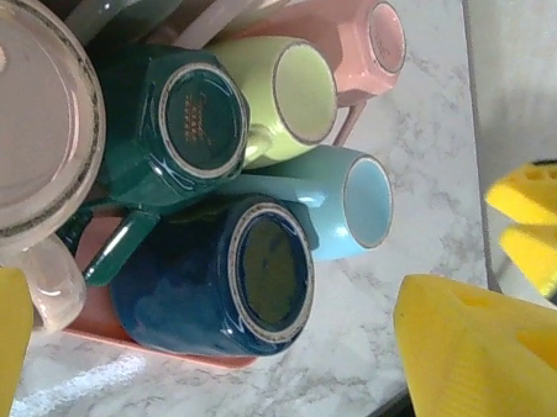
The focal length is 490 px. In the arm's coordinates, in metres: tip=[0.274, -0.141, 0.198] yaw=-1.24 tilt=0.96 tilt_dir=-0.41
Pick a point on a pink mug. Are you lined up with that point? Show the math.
Pink mug: at (352, 25)
Where the gripper would land if lowered straight down: (33, 260)
Offset right in the image ≈ 0.180 m
Offset up in the image ≈ 0.127 m
Image right, in the arm's axes = (cos(yaw), sin(yaw)) = (cos(-1.24), sin(-1.24)) = (0.325, -0.946)
Image up, in the arm's axes = (-sin(yaw), cos(yaw)) = (0.946, 0.325)
Move = offset right * image right + offset up * image up = 0.180 * (0.325, -0.946) + 0.127 * (0.946, 0.325) = (0.179, -0.129) m
Goal = tip + move = (0.274, -0.141) + (0.179, -0.129) = (0.453, -0.270) m
Distance to move = sqrt(0.179^2 + (-0.129)^2) = 0.221 m
Lined up (within 0.02 m)? 0.221 >= 0.02, so no
